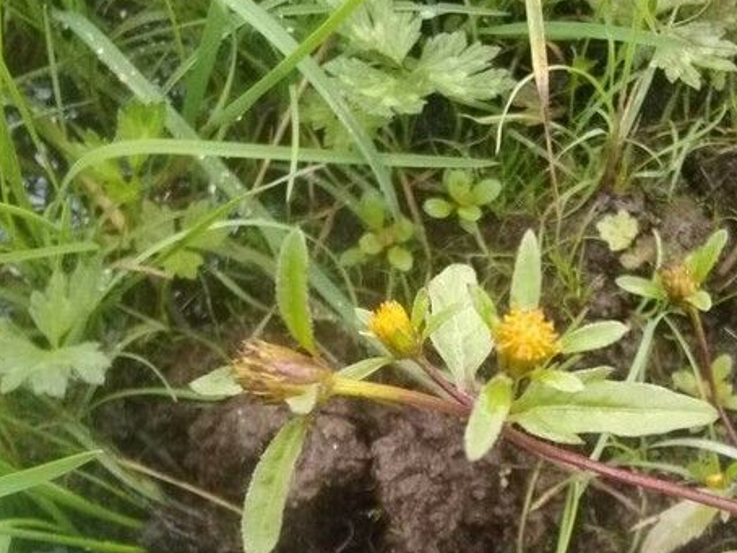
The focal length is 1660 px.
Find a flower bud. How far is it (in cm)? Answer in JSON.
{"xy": [276, 370], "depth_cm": 33.2}
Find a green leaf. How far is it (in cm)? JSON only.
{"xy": [609, 411], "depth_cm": 34.2}
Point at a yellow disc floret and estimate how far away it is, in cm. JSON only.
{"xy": [525, 339], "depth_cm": 32.3}
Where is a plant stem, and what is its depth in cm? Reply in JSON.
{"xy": [664, 487], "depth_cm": 35.9}
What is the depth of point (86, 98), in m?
0.468
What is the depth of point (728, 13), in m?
0.447
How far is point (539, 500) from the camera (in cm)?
44.4
